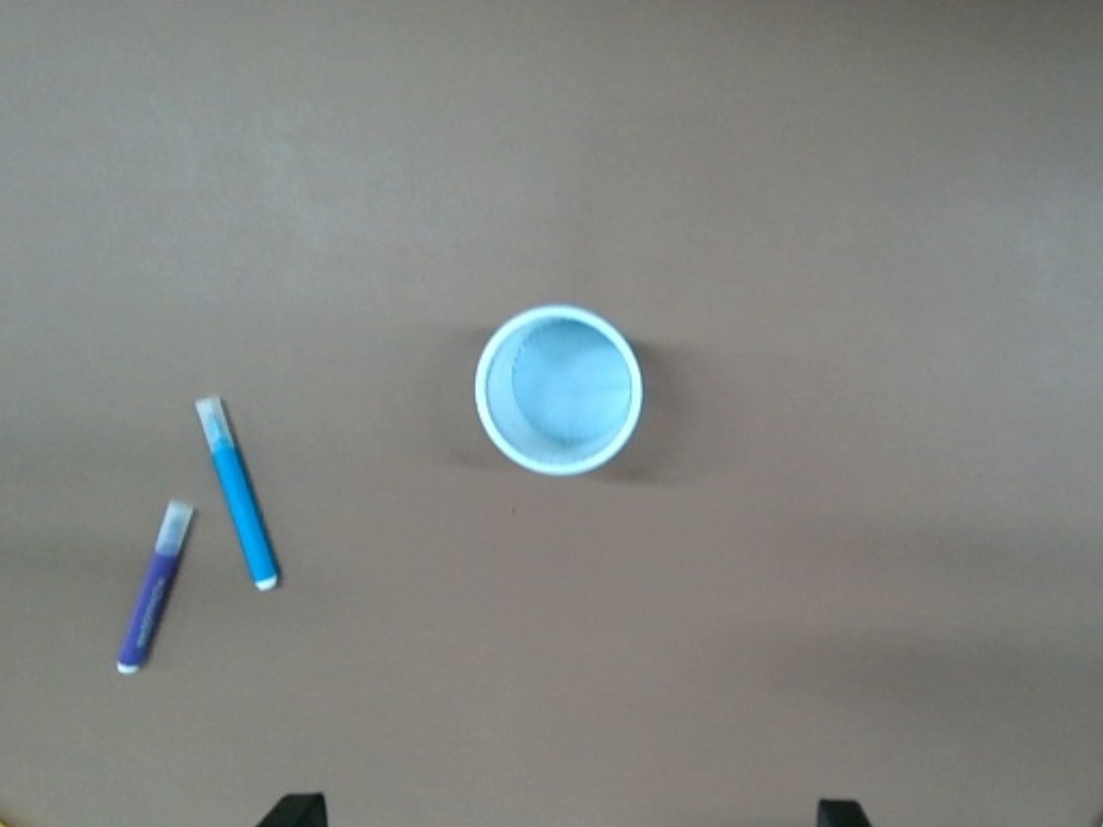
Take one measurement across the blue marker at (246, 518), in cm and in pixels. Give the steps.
Actual span: about 13.3 cm
Edges: (208, 399), (269, 587)
Span in the image = sqrt((269 - 208)^2 + (587 - 399)^2) = 198 px
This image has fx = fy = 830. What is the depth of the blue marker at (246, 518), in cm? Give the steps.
Depth = focal length * actual span / span in the image = 830 * 13.3 / 198 = 55.8 cm
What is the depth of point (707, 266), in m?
0.527
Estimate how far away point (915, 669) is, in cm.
58.3
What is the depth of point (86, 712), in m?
0.607
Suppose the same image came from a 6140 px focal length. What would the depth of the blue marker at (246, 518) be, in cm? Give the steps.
Depth = focal length * actual span / span in the image = 6140 * 13.3 / 198 = 412.4 cm
